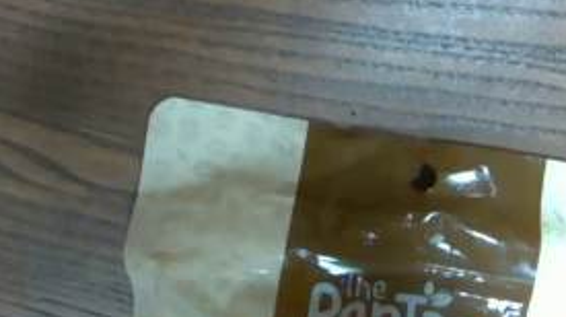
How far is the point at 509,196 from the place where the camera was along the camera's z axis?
0.183 metres

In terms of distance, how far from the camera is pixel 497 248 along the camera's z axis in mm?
180

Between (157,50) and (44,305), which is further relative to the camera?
(44,305)

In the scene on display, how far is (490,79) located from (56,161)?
0.410ft

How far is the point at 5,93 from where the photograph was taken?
19.1cm

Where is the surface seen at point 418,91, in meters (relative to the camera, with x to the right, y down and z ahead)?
(0.039, -0.019, 0.187)

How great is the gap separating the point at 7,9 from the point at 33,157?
0.135 ft

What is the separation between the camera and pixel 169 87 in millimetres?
189

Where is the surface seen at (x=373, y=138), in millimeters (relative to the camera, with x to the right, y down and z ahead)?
(26, -6, 188)

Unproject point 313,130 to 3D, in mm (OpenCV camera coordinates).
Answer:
(9, -8, 189)

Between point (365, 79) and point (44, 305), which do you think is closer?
point (365, 79)

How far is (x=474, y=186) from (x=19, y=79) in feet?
0.423

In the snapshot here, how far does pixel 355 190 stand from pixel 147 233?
0.190 ft

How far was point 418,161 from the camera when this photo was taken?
18.6 cm

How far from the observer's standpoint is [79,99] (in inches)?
7.50

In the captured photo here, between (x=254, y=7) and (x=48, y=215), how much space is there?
8.4 cm

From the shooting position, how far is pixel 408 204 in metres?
0.182

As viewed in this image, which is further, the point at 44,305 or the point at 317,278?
the point at 44,305

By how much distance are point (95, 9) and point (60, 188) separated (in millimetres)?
52

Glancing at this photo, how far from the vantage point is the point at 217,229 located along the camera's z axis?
0.184 metres

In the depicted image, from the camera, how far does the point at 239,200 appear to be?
0.186m
